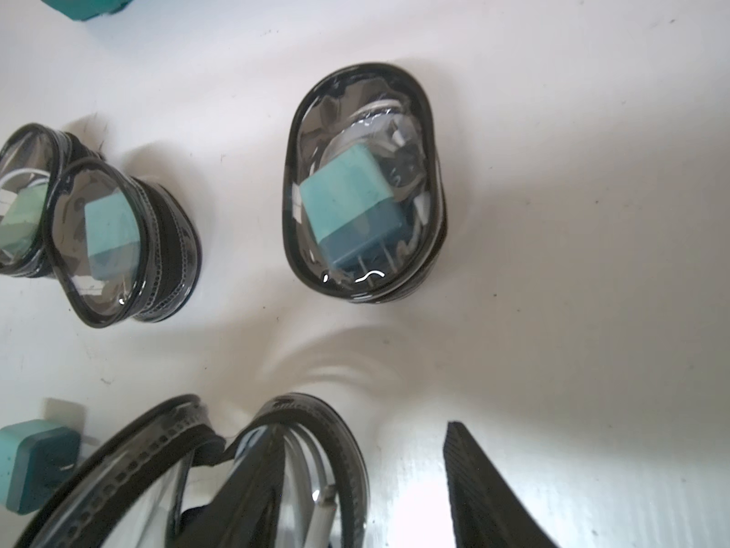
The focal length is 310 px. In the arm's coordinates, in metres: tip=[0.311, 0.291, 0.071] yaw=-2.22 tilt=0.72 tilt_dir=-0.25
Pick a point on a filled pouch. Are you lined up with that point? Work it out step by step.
Filled pouch: pixel (12, 199)
Going straight down, the gripper lands at: (399, 402)
Offset right in the picture ≈ -0.273 m
Offset up in the picture ≈ 0.117 m
Picture right, in the arm's axes = (cos(yaw), sin(yaw)) = (cos(-2.22), sin(-2.22)) = (-0.605, -0.797)
Picture up, in the arm's axes = (-sin(yaw), cos(yaw)) = (0.797, -0.605)
Move = offset right × picture right + offset up × picture up = -0.273 × (-0.605, -0.797) + 0.117 × (0.797, -0.605) = (0.258, 0.147) m
New position = tip + move = (0.311, 0.291) + (0.258, 0.147) = (0.569, 0.438) m
Distance to move = √(0.258² + 0.147²) = 0.297 m
Lined up (within 0.02 m)? 0.297 ≥ 0.02, so no
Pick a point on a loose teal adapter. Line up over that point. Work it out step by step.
Loose teal adapter: pixel (31, 470)
Going straight down, the gripper lands at: (399, 402)
Offset right in the picture ≈ -0.230 m
Offset up in the picture ≈ -0.051 m
Picture right, in the arm's axes = (cos(yaw), sin(yaw)) = (cos(-2.22), sin(-2.22)) = (-0.605, -0.797)
Picture up, in the arm's axes = (-sin(yaw), cos(yaw)) = (0.797, -0.605)
Move = offset right × picture right + offset up × picture up = -0.230 × (-0.605, -0.797) + (-0.051) × (0.797, -0.605) = (0.099, 0.214) m
New position = tip + move = (0.311, 0.291) + (0.099, 0.214) = (0.410, 0.505) m
Distance to move = √(0.099² + 0.214²) = 0.236 m
Lined up before the move (within 0.02 m)? 0.236 ≥ 0.02, so no
